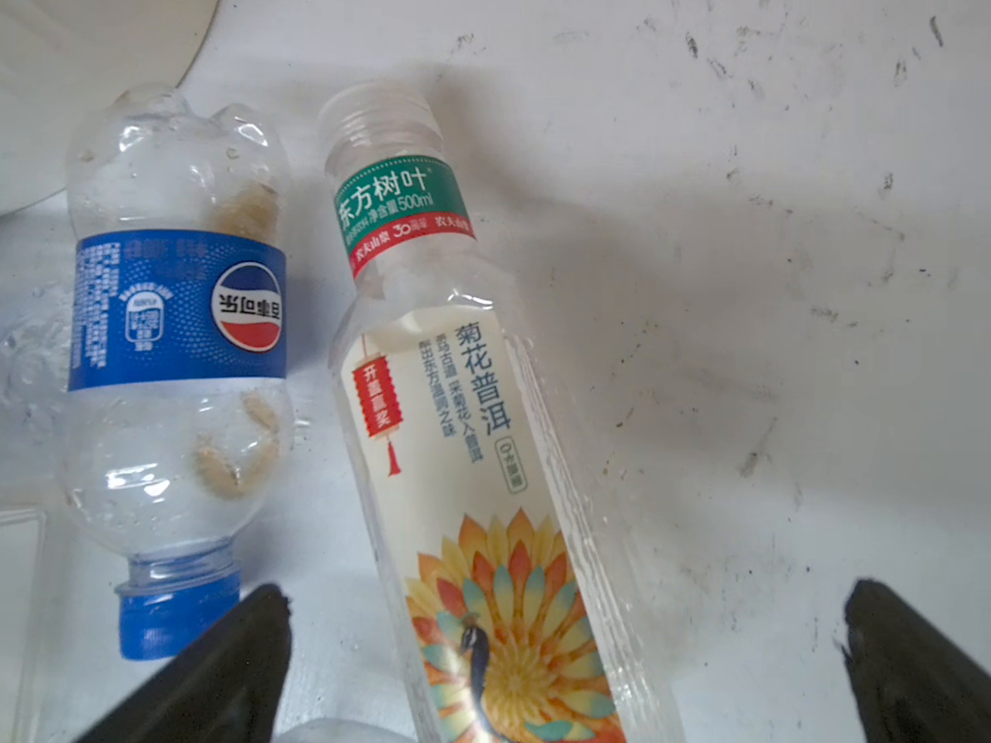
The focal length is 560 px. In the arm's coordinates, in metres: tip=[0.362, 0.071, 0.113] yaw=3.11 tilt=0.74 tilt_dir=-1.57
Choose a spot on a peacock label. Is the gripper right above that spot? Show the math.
Peacock label: pixel (467, 419)
Where the gripper would land: (569, 581)
Error right in the picture ≈ -0.026 m
Error up in the picture ≈ 0.034 m
Picture right, in the arm's axes = (cos(yaw), sin(yaw)) = (cos(3.11), sin(3.11)) = (-1.000, 0.032)
Picture up, in the arm's axes = (-sin(yaw), cos(yaw)) = (-0.032, -1.000)
Move = error right × picture right + error up × picture up = -0.026 × (-1.000, 0.032) + 0.034 × (-0.032, -1.000) = (0.025, -0.035) m
Target = tip + move = (0.362, 0.071) + (0.025, -0.035) = (0.387, 0.036) m
Length of the move = √(0.025² + (-0.035)²) = 0.043 m
Lined up (within 0.02 m)? 0.043 ≥ 0.02, so no
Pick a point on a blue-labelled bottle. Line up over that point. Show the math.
Blue-labelled bottle: pixel (178, 332)
Where the gripper would land: (569, 581)
Error right in the picture ≈ -0.111 m
Error up in the picture ≈ 0.057 m
Picture right, in the arm's axes = (cos(yaw), sin(yaw)) = (cos(3.11), sin(3.11)) = (-1.000, 0.032)
Picture up, in the arm's axes = (-sin(yaw), cos(yaw)) = (-0.032, -1.000)
Move = error right × picture right + error up × picture up = -0.111 × (-1.000, 0.032) + 0.057 × (-0.032, -1.000) = (0.109, -0.061) m
Target = tip + move = (0.362, 0.071) + (0.109, -0.061) = (0.471, 0.010) m
Length of the move = √(0.109² + (-0.061)²) = 0.125 m
Lined up before the move (within 0.02 m)? 0.125 ≥ 0.02, so no
